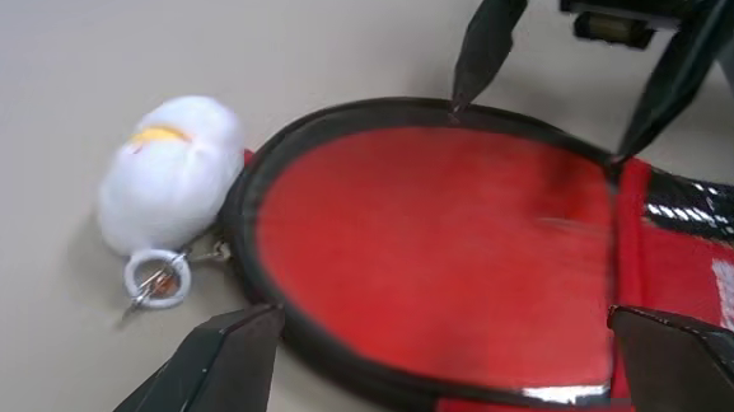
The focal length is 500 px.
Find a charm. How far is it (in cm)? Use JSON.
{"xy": [172, 167], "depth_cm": 17.6}
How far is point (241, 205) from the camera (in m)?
0.193
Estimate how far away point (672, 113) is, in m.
0.179
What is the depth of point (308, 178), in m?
0.211
